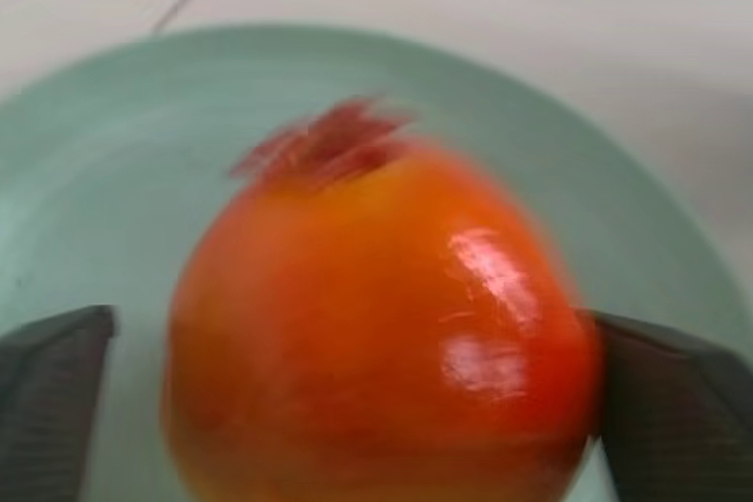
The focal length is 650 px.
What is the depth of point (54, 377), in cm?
7.9
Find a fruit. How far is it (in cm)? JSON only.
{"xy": [382, 362], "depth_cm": 7.7}
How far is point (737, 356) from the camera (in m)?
0.07
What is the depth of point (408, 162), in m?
0.09
